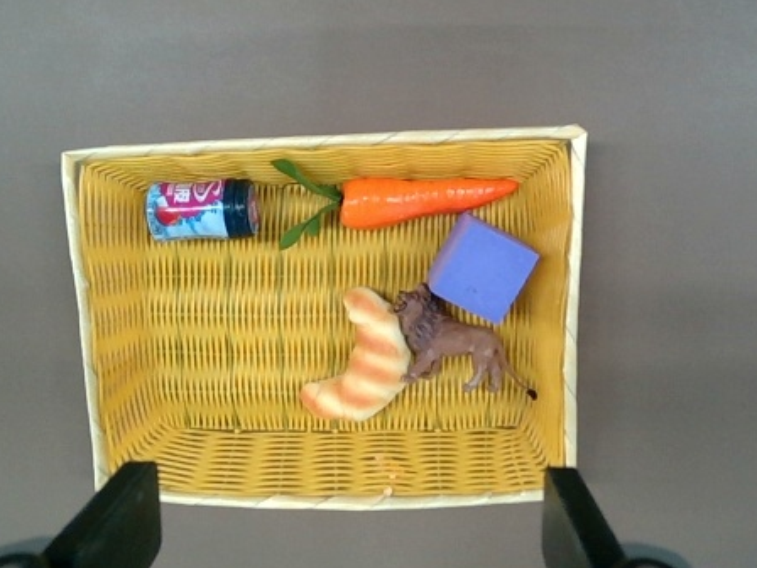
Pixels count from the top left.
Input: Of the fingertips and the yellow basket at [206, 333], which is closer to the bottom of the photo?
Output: the fingertips
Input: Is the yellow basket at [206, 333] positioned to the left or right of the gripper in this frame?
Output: left
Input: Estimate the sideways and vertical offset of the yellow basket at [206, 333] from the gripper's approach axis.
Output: 6.0 in to the left; 2.6 in down
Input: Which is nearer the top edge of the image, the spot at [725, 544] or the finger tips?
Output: the finger tips
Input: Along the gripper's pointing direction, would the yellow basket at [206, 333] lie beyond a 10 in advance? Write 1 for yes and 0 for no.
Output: 1
